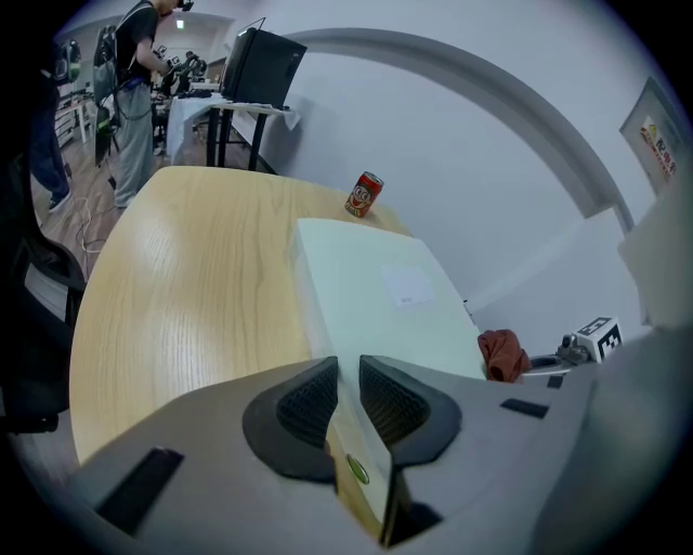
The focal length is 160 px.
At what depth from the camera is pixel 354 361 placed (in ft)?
0.372

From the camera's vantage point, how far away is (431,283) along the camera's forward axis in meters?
0.221

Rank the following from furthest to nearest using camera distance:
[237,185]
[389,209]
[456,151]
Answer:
[456,151]
[389,209]
[237,185]

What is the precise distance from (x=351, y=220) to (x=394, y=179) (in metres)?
0.729

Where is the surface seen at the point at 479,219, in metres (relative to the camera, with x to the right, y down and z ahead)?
(0.643, -0.282, 0.650)

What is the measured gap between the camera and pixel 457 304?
0.740 feet

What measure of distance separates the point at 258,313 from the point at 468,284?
0.979 m

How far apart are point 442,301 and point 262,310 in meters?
0.225

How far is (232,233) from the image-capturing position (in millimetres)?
188

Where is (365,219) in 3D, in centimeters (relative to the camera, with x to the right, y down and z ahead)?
(4.1, -13.4, 36.6)

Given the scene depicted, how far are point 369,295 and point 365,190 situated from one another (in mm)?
245

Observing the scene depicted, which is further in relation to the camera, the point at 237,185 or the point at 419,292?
the point at 237,185

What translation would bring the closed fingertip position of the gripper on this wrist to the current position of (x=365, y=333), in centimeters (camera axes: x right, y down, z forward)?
(0.7, -0.7, 2.0)

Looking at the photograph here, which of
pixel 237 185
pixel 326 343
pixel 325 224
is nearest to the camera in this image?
pixel 326 343

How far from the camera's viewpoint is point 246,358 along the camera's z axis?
0.416 feet

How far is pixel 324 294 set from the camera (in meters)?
0.135

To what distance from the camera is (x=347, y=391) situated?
0.346 feet

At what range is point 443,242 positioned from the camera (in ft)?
2.639

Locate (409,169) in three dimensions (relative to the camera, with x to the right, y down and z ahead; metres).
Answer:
(0.343, -0.593, 0.775)

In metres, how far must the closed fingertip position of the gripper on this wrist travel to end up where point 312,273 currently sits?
0.075

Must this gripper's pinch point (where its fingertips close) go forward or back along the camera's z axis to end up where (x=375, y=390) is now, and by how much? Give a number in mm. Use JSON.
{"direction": "back", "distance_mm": 26}

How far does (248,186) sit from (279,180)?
0.078 meters

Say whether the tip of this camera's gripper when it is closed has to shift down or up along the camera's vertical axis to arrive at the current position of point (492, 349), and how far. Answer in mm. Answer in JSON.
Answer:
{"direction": "down", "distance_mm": 47}

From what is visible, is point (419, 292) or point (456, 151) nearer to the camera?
point (419, 292)

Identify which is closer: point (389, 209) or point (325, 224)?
point (325, 224)

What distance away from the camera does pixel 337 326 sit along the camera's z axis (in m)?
0.123

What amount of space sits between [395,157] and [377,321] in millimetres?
1001
